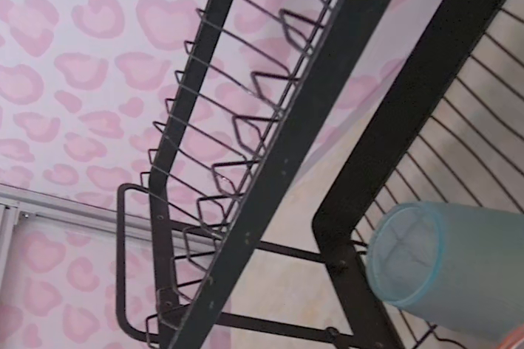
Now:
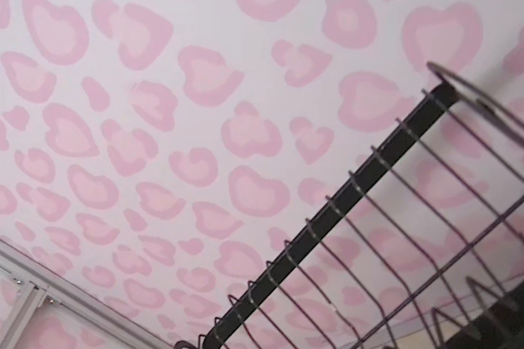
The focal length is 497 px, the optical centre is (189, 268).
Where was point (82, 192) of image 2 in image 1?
[7, 91]
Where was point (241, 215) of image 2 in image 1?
[164, 53]
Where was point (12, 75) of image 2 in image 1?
out of view
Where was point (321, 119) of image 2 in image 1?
out of view
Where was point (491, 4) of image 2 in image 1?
out of view
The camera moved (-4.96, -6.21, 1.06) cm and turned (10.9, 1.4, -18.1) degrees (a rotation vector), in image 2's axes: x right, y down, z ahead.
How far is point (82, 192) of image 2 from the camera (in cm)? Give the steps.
Same point in image 1: (7, 91)
Lens distortion: small, but non-square pixels can throw off triangulation
Estimated depth ≈ 66.4 cm
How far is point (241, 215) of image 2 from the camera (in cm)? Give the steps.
Same point in image 1: (164, 53)
Lens distortion: small, but non-square pixels can throw off triangulation
Estimated depth ≈ 60.0 cm
